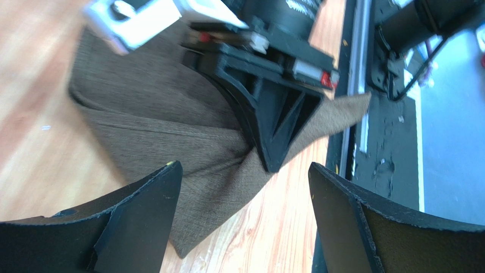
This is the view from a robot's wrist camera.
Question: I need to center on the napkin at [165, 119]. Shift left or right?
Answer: left

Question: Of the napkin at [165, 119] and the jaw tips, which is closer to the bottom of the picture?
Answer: the jaw tips

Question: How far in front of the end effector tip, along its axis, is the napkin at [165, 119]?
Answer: approx. 68 millimetres

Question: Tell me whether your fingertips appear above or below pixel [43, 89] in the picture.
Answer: below

